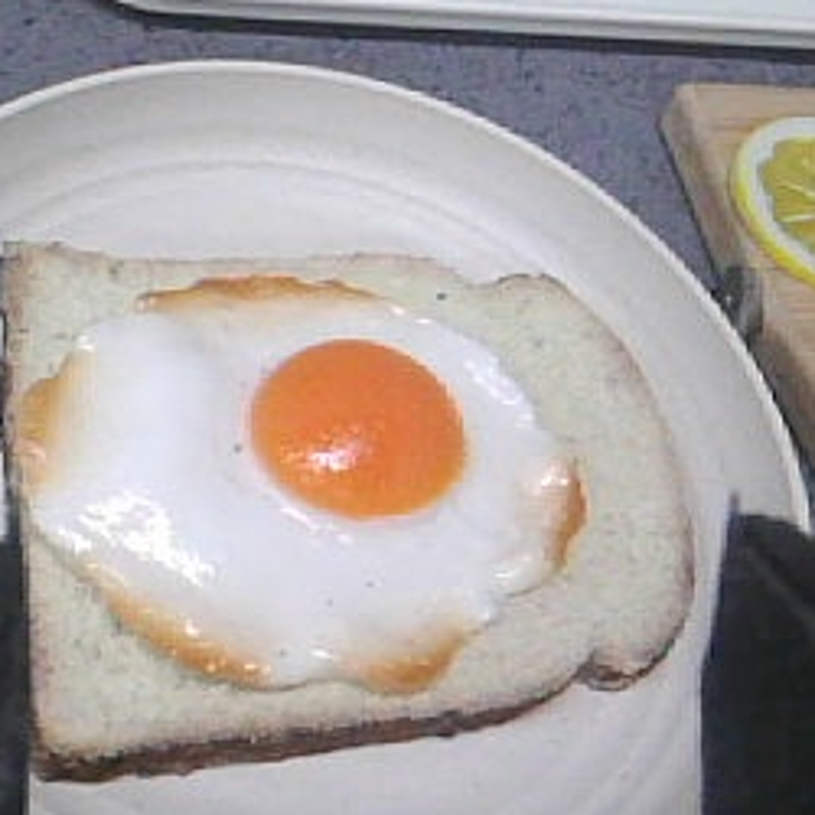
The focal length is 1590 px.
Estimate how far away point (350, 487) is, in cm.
29.6
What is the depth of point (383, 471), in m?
0.300
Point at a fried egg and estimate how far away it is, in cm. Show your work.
Position in the image: (304, 487)
Edge pixels: (138, 305), (458, 649)
Apparent size = √((458 − 138)² + (649 − 305)²) = 470 px
Actual size ≈ 8.9 cm
Distance from the camera = focal length × actual size / apparent size = 1590 × 8.9 / 470 = 30.1 cm
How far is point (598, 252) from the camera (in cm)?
35.9
